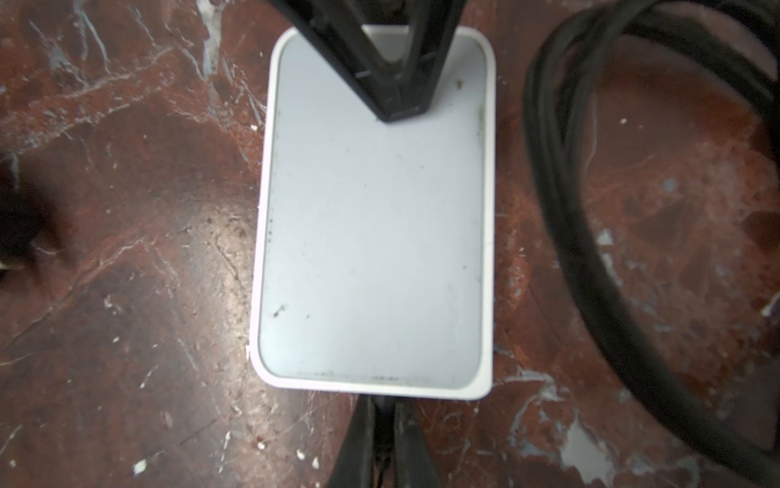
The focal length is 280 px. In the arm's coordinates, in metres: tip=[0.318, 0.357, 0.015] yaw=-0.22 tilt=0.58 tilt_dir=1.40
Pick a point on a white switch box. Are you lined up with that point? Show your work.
White switch box: at (371, 236)
Going straight down, the gripper lands at: (377, 397)
Gap right in the image ≈ -0.001 m
Gap up in the image ≈ 0.051 m
Image right, in the arm's axes = (cos(yaw), sin(yaw)) = (cos(-0.22), sin(-0.22)) = (0.976, -0.218)
Image up, in the arm's axes = (-sin(yaw), cos(yaw)) = (0.218, 0.976)
Move = gap right × image right + gap up × image up = -0.001 × (0.976, -0.218) + 0.051 × (0.218, 0.976) = (0.010, 0.050) m
New position = tip + move = (0.318, 0.357) + (0.010, 0.050) = (0.328, 0.407) m
Distance to move = √(0.010² + 0.050²) = 0.051 m
Lined up (within 0.02 m)? 0.051 ≥ 0.02, so no
